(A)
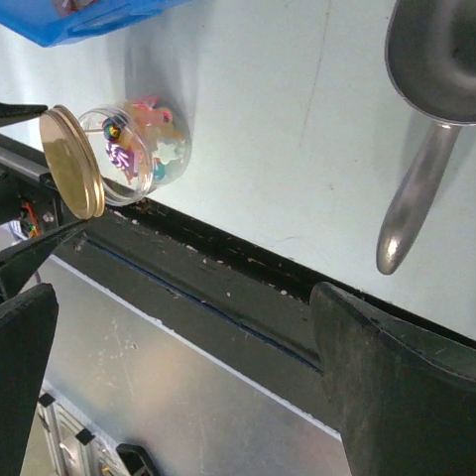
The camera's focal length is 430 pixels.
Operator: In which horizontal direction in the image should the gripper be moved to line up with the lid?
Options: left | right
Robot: left
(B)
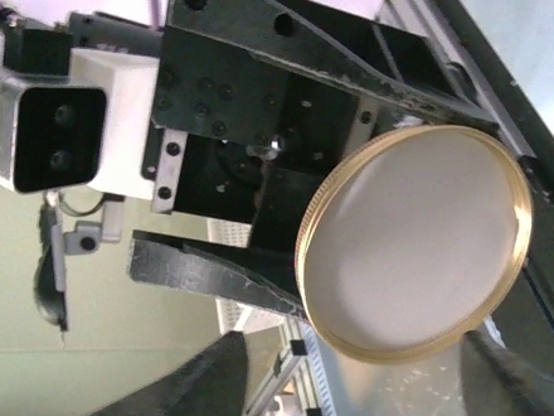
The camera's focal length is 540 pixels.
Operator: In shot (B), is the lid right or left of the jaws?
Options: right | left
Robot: right
